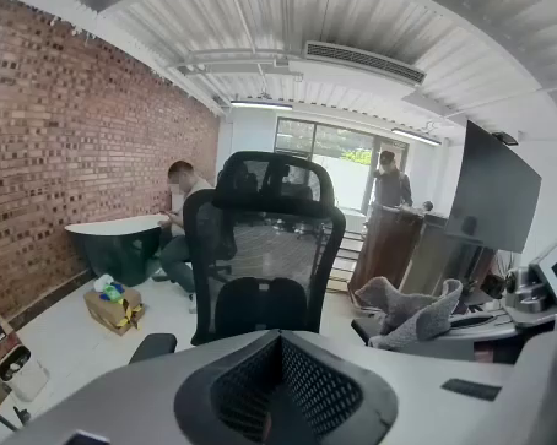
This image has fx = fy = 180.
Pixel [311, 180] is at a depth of 0.49 m.
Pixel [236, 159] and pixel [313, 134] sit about 3.89 m from each other.
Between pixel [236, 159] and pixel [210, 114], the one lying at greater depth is pixel [210, 114].
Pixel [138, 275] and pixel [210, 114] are 3.33 m apart.
